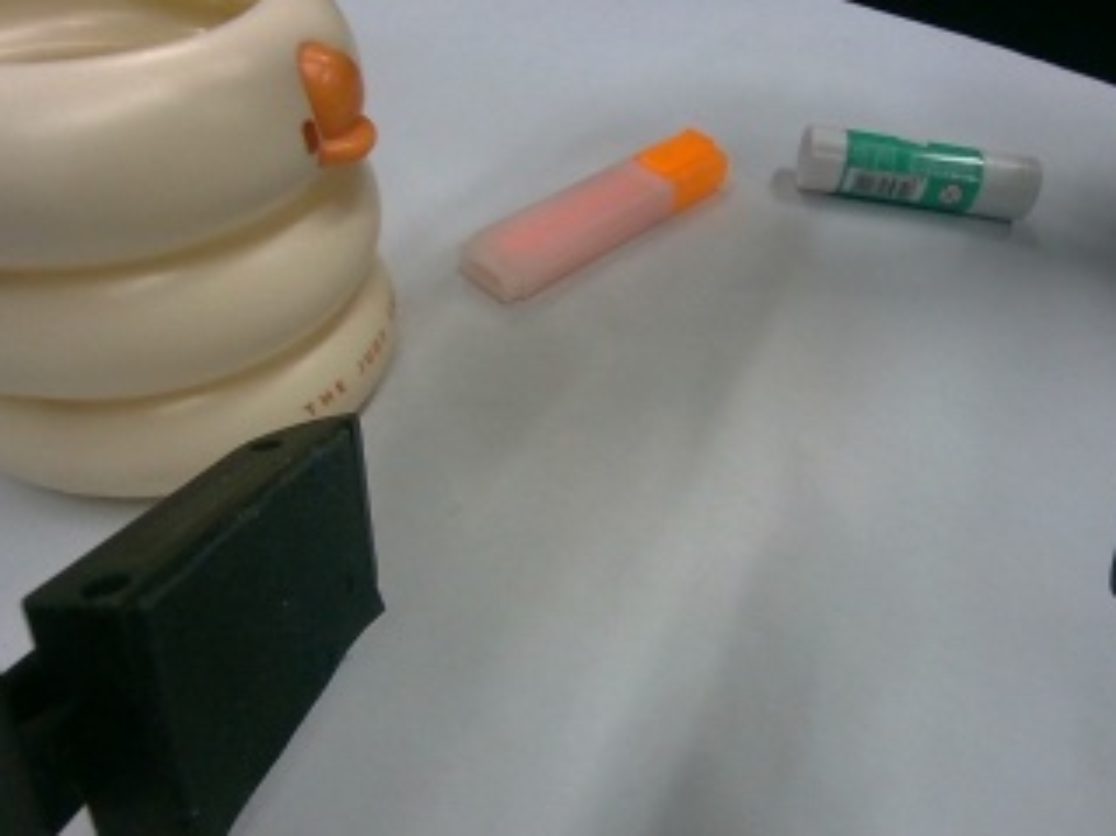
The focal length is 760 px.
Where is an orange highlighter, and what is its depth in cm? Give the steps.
Pixel: (599, 208)
Edge pixels: (578, 181), (613, 250)
Apparent size = √((613 - 578)² + (250 - 181)²) = 77 px
Real size ≈ 2.7 cm
Depth = focal length · real size / apparent size = 760 · 2.7 / 77 = 26.6 cm
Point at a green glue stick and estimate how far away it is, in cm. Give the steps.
Pixel: (918, 176)
Edge pixels: (797, 155), (1036, 192)
Apparent size = √((1036 - 797)² + (192 - 155)²) = 242 px
Real size ≈ 10.0 cm
Depth = focal length · real size / apparent size = 760 · 10.0 / 242 = 31.4 cm
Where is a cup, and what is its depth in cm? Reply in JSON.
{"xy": [145, 260], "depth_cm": 13.4}
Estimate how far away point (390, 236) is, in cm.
25.5
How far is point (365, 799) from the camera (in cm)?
14.2
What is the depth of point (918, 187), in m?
0.306
